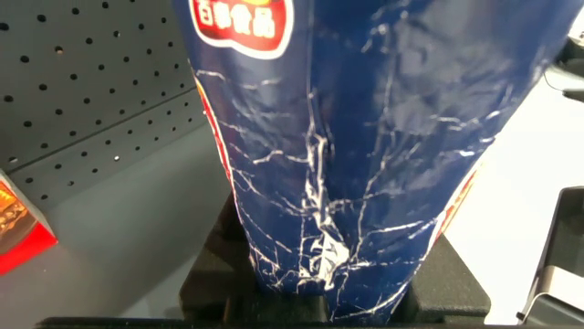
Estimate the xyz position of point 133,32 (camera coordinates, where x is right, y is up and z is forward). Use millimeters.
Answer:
(-152, 131, 287)

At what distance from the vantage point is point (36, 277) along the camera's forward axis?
0.26 metres

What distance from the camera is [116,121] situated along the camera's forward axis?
316 mm

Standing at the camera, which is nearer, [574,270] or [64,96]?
[64,96]

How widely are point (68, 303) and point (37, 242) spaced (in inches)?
2.55

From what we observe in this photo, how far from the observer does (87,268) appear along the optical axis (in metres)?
0.27

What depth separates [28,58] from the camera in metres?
0.24

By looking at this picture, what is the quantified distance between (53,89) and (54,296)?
17.8cm

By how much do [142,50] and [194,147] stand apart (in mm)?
129

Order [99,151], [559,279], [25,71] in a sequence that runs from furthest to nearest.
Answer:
[559,279]
[99,151]
[25,71]

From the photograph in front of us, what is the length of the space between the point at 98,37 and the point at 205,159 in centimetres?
16.6

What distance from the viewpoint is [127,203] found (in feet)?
1.05

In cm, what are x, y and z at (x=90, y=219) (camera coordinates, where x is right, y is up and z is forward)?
(-20.4, -5.3, 30.1)

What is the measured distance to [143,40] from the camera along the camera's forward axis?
0.977ft

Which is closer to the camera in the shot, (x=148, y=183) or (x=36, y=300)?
(x=36, y=300)

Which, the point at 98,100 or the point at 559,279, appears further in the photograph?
the point at 559,279

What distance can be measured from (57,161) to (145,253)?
12.8 centimetres

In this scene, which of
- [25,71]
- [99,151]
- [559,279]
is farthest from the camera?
[559,279]

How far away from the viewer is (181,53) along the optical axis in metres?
0.34

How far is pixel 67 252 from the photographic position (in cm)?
27.5

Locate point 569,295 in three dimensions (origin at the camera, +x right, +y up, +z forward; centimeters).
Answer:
(37.0, -16.9, 39.2)

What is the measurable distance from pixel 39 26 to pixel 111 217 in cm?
17.9

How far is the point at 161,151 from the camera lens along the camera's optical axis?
0.38 m
